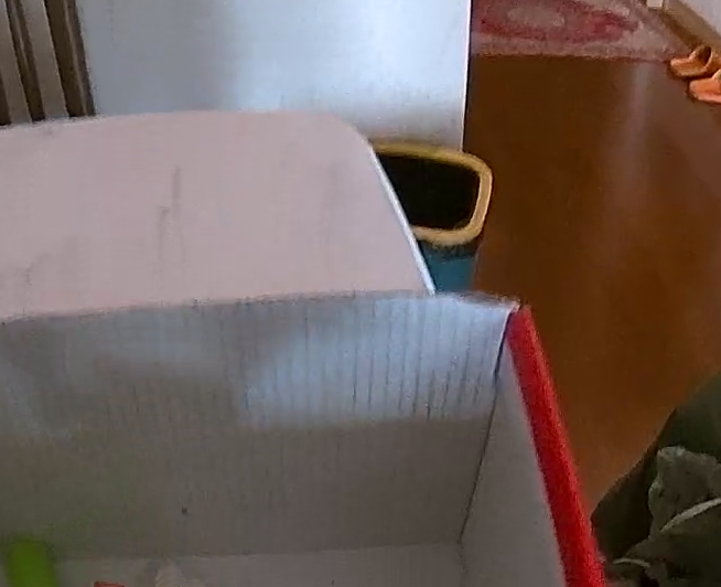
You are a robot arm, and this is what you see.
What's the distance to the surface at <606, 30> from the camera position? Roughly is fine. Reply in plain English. Roughly 8 ft from the viewpoint.
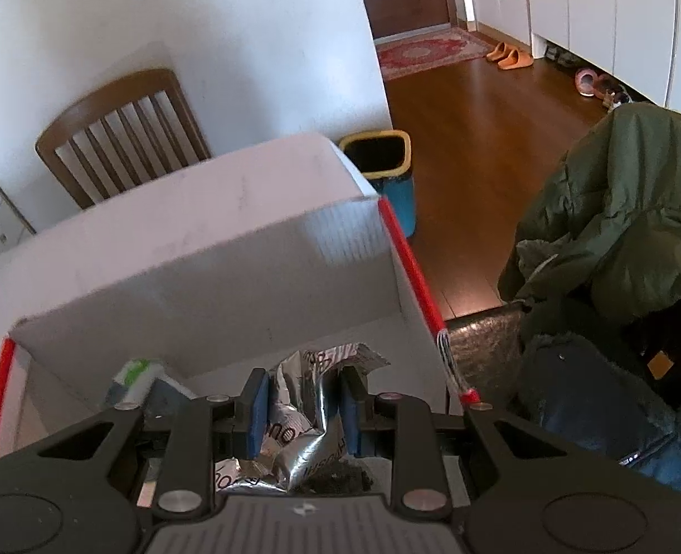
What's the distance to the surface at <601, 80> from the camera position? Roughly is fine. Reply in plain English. Roughly 5 ft from the viewpoint.
